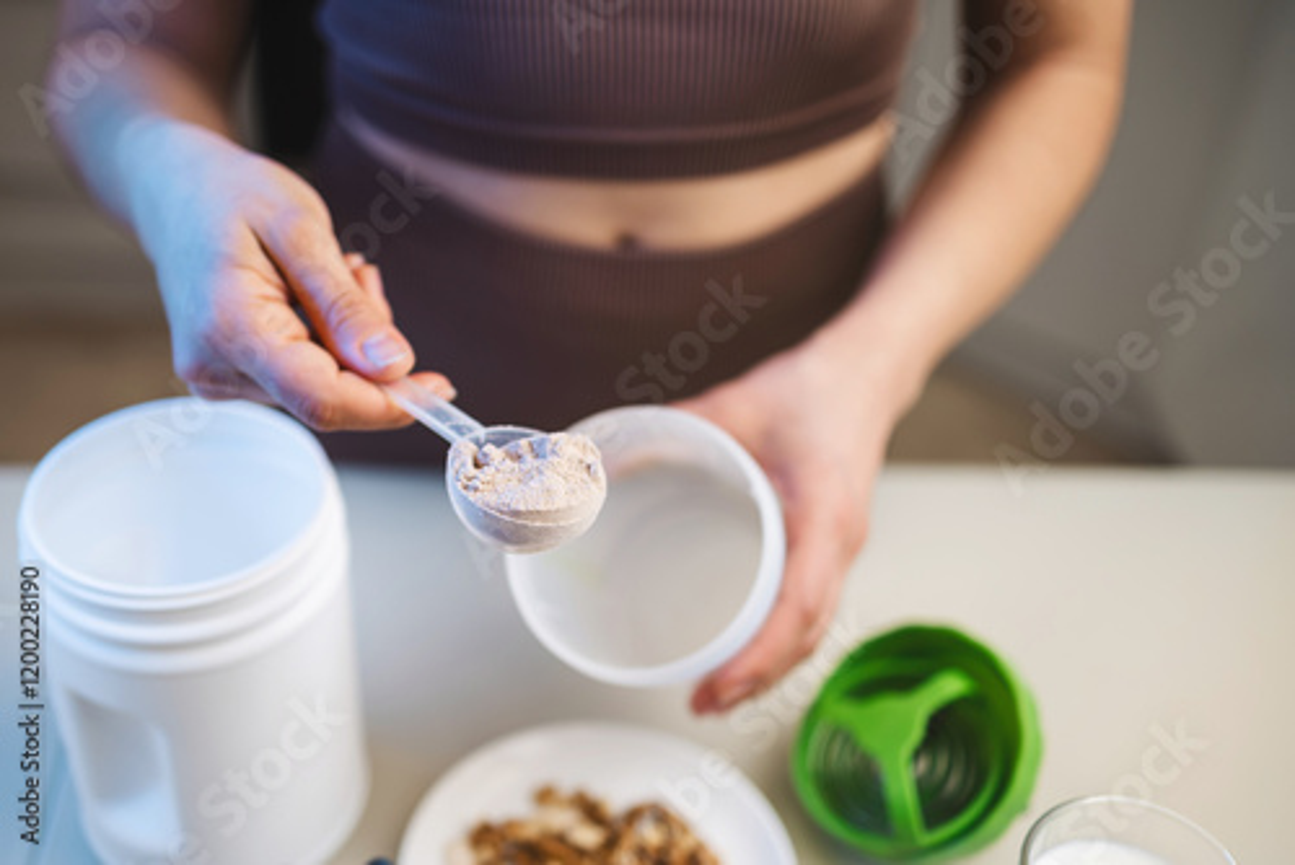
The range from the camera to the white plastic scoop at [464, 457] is 596 mm.
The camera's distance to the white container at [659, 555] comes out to 714 mm.
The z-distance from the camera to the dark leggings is 870 mm.
